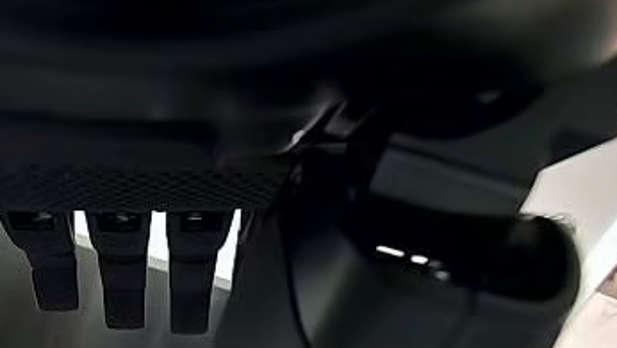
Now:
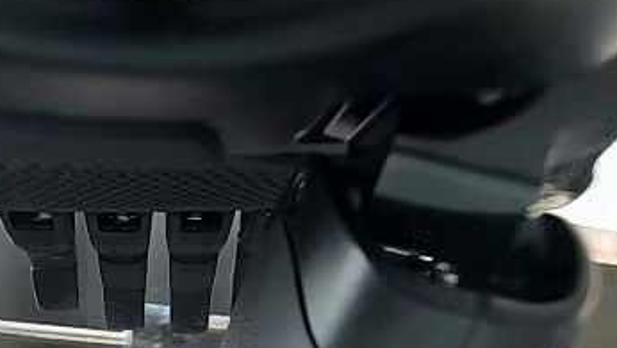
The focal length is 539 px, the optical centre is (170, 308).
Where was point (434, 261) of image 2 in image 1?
on the gripper
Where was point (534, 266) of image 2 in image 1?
on the gripper
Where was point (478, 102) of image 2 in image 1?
on the gripper
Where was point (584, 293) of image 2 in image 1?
on the gripper
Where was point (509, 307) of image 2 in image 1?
on the gripper
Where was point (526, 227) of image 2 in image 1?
on the gripper
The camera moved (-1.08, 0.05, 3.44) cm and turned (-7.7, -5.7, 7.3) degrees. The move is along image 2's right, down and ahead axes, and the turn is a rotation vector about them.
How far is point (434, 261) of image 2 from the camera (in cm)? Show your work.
Match in image 1: it moves with the camera, so can't triangulate
Depth ≈ 5.9 cm
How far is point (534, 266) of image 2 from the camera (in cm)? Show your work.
Match in image 1: it moves with the camera, so can't triangulate
Depth ≈ 5.9 cm
